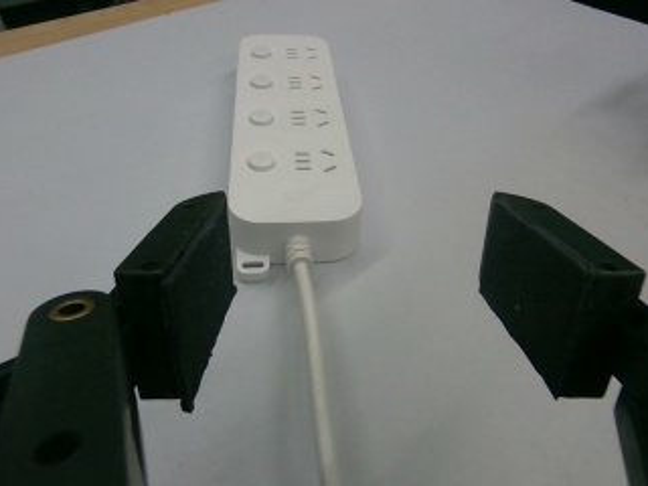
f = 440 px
Could you work out the distance between the strip at (294, 142) and the point at (610, 183)?
A) 6.5 centimetres
B) 9.7 centimetres
C) 21.2 centimetres
D) 14.3 centimetres
C) 21.2 centimetres
How far back from the lens is the strip at (294, 142)?
A) 25.2 centimetres
B) 117.0 centimetres
C) 54.3 centimetres
A) 25.2 centimetres
Could you figure out which of the point at (572, 237) and the point at (41, 140) is farther away?
A) the point at (572, 237)
B) the point at (41, 140)
B) the point at (41, 140)
does the point at (628, 39) sit closer to the lens than the point at (610, 183) does
A) No
B) Yes
A) No
How far do you reckon the point at (355, 51) is from the point at (628, 39)?
A) 96.9 centimetres
B) 28.9 centimetres
C) 52.9 centimetres
B) 28.9 centimetres
